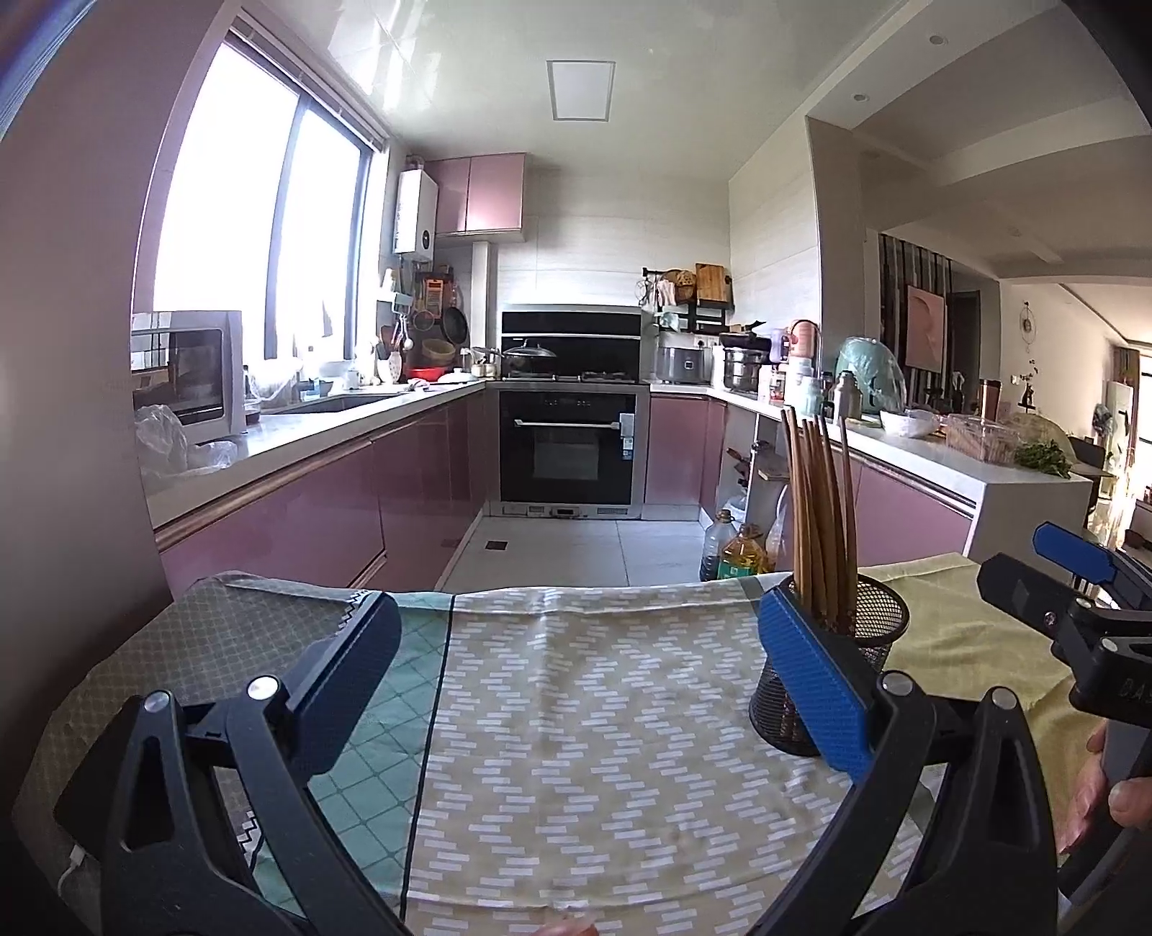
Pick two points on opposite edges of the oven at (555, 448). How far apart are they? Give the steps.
Physical size: about 83.3 cm
Edge pixels: (498, 446), (646, 452)
Apparent size = sqrt((646 - 498)^2 + (452 - 446)^2) = 148 px
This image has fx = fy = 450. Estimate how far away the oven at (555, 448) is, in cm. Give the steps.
Depth = focal length * physical size / apparent size = 450 * 83.3 / 148 = 253.3 cm
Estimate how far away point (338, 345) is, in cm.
201.9
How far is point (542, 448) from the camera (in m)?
2.484
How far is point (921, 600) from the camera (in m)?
0.362
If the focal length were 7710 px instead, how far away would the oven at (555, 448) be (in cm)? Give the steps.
Depth = focal length * physical size / apparent size = 7710 * 83.3 / 148 = 4339.5 cm
